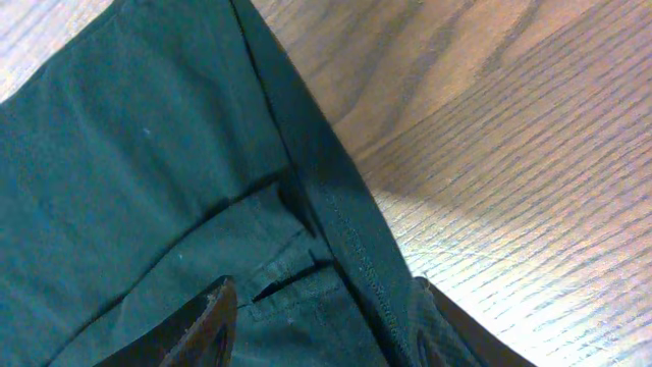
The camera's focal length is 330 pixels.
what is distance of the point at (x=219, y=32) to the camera 175 mm
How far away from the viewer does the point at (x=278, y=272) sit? 170 mm
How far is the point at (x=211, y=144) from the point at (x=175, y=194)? 37 mm
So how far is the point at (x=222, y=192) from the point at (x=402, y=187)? 95 mm
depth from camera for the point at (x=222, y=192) 178 mm
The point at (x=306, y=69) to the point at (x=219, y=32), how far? 54 mm
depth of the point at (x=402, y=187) 154 mm
